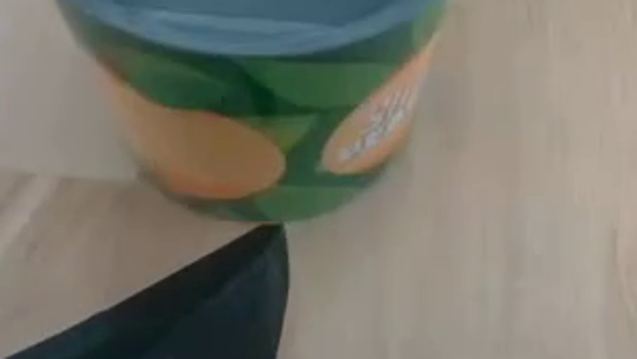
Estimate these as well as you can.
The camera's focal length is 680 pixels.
Question: Camera distance of the point at (118, 309)?
Answer: around 81 millimetres

Question: what is distance of the point at (585, 293) to the camera
Answer: around 129 millimetres

Question: Can you measure the point at (462, 222) to the point at (587, 105)?
Answer: around 43 millimetres

Question: Roughly how much farther back than the point at (170, 3) is the point at (462, 222)?
Answer: around 32 millimetres

Question: Work out how far the point at (328, 322) is from the camera's viewpoint.
Answer: around 127 millimetres

Question: Quick check: how far is the point at (328, 322) from the point at (170, 3)?
Answer: around 62 millimetres

Question: The point at (587, 105) is less than 350 millimetres from camera, true? Answer yes or no.
Answer: yes

